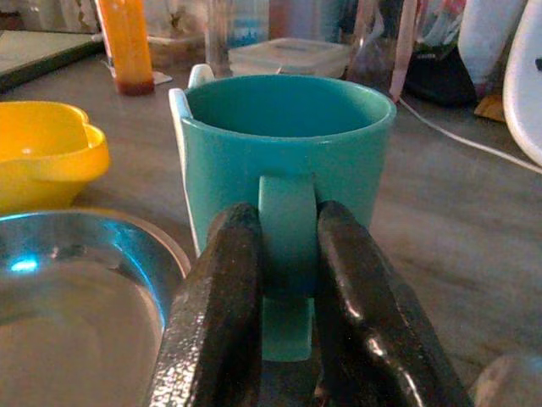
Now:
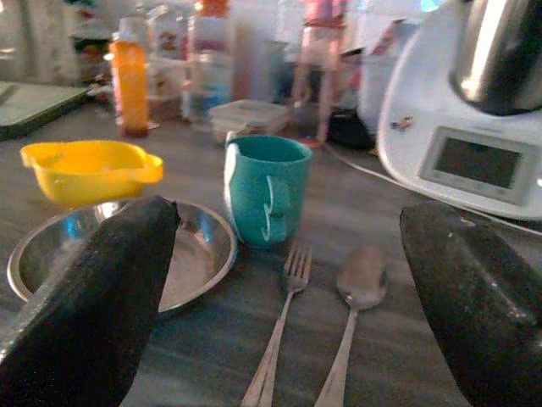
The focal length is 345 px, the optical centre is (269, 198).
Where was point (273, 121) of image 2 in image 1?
[321, 66]
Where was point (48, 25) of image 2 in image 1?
out of view
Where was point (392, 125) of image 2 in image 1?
[535, 63]
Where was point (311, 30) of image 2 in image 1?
out of view
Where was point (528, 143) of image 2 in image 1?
out of view
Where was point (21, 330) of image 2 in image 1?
on the gripper
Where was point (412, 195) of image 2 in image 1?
out of view
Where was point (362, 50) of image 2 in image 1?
out of view
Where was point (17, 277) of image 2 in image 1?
out of view
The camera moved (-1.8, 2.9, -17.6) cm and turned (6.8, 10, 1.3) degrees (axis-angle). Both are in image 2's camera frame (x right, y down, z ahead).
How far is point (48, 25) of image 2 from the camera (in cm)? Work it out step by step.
In image 1: out of view, so can't triangulate
Estimated depth ≈ 94.8 cm
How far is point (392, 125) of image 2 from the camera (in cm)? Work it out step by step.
In image 1: (535, 63)
Lens distortion: small
Without the rotation = (535, 63) rotated by (-6.8, -10, -1.3) degrees = (440, 115)
Shift in x = 440 - 392 = 48 px
Pixels from centre = 440 - 269 = 171 px
Depth = (focal length · move right - pixels from centre · move ahead) / shift = (345 · (-1.8) - 171 · (-17.6)) / 48 = (-621 - (-3009.6)) / 48 = 2388.6 / 48 = 49.8 cm
